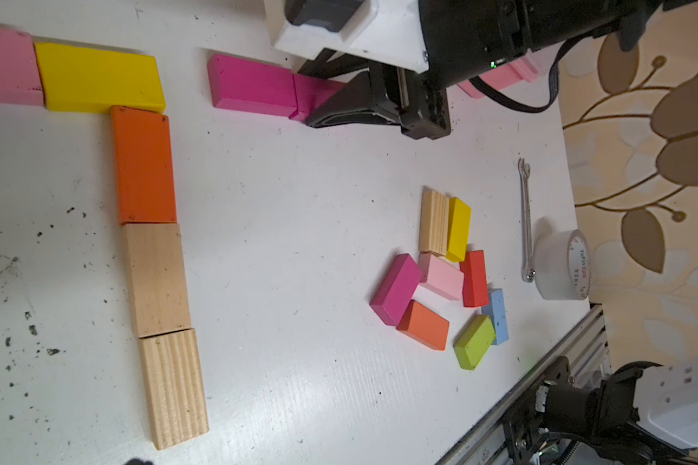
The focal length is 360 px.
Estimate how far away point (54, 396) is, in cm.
18.6
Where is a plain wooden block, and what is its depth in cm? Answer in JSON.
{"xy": [155, 279], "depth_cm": 20.6}
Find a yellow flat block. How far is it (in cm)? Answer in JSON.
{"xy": [98, 79], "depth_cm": 19.5}
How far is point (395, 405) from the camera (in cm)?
33.5
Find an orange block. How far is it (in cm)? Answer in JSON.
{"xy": [143, 168], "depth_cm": 20.5}
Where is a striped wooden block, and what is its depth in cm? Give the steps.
Location: (175, 390)
Opposite edges: (166, 334), (182, 442)
Size in pixels = sqrt((182 - 166)^2 + (442 - 334)^2) = 109 px
Actual size ≈ 5.9 cm
Depth = focal length * actual size / size in pixels = 360 * 5.9 / 109 = 19.5 cm
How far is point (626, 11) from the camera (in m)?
0.19
